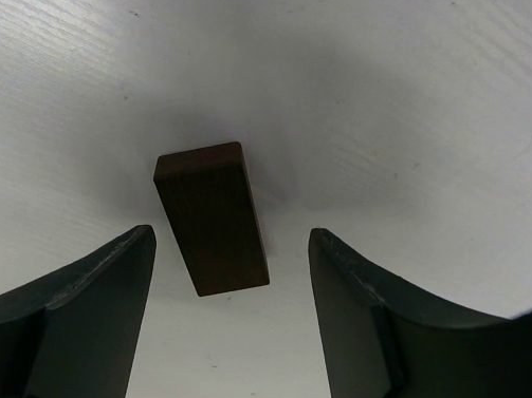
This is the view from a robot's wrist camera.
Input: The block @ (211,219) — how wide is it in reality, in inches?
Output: 1.2 in
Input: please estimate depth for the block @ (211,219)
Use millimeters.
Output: That's 143 mm.
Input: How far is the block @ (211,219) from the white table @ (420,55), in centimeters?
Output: Just about 8.6 cm.
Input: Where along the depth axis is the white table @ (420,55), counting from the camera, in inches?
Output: It's 5.1 in away.
